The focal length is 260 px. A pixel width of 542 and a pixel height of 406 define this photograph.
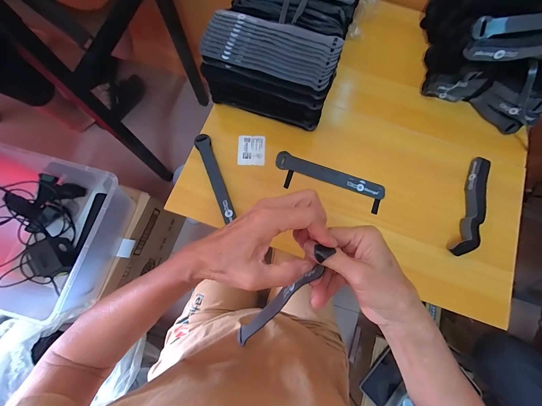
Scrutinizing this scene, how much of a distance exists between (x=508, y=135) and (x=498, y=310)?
325 millimetres

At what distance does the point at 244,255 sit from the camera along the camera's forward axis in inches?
8.24

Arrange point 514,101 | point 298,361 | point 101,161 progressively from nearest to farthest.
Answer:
1. point 298,361
2. point 514,101
3. point 101,161

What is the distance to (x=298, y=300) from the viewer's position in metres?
0.477

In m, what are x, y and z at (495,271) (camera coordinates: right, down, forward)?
(0.384, 0.117, 0.424)

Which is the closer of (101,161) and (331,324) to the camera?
(331,324)

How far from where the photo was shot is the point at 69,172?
0.691 m

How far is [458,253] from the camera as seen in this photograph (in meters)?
0.423

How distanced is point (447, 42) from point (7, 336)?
41.97 inches

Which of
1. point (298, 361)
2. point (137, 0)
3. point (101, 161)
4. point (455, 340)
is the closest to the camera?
point (298, 361)

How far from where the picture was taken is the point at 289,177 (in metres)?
0.465

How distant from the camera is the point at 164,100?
3.625ft

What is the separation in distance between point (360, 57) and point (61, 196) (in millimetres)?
825

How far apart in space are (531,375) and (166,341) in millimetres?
786

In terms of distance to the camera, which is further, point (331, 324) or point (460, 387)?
point (331, 324)

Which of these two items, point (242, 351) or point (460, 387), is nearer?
point (460, 387)

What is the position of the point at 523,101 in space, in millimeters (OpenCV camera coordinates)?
(426, -171, 421)

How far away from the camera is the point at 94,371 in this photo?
0.873ft

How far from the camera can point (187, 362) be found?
0.318 m

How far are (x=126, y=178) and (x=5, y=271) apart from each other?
652mm

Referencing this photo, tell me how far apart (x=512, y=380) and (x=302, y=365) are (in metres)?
0.597

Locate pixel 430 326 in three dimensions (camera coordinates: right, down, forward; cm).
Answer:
(13.7, 10.6, 21.5)

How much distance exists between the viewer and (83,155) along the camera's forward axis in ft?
3.514
